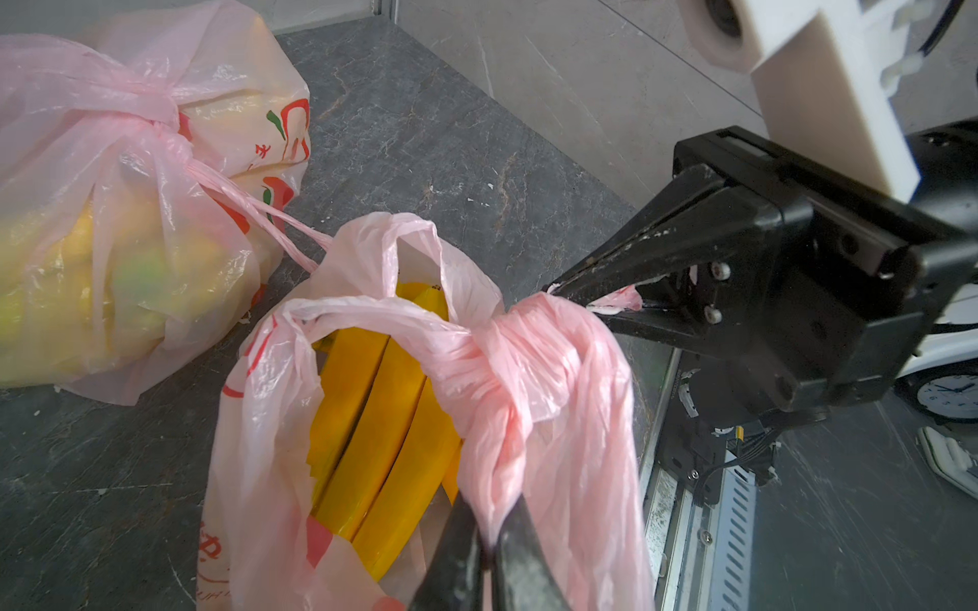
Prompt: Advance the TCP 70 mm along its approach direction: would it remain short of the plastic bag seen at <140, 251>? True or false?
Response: True.

